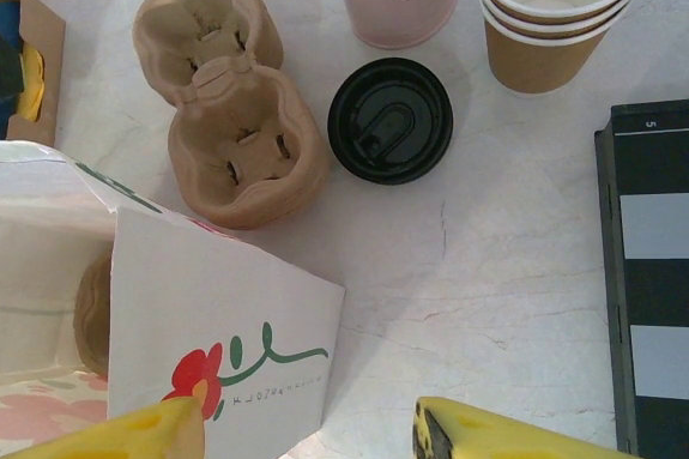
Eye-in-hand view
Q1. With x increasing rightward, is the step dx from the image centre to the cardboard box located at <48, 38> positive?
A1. No

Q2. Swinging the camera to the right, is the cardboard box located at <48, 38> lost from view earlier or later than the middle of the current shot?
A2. Earlier

